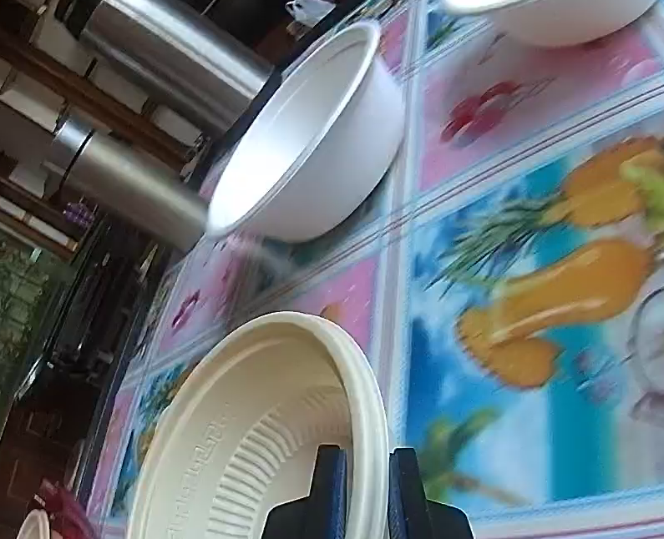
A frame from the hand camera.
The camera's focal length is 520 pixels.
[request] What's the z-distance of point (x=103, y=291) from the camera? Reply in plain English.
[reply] Relative to the camera, point (x=103, y=291) sits at a depth of 177.4cm.
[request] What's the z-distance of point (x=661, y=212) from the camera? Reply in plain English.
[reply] Relative to the camera, point (x=661, y=212) sits at a depth of 13.0cm.
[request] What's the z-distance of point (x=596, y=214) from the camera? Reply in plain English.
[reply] Relative to the camera, point (x=596, y=214) sits at a depth of 15.0cm.
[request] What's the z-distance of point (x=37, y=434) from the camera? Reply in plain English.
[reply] Relative to the camera, point (x=37, y=434) sits at a depth of 253.3cm.
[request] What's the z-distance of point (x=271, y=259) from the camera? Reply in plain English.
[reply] Relative to the camera, point (x=271, y=259) sits at a depth of 33.1cm.
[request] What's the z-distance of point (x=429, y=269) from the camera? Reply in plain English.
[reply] Relative to the camera, point (x=429, y=269) sits at a depth of 20.1cm.
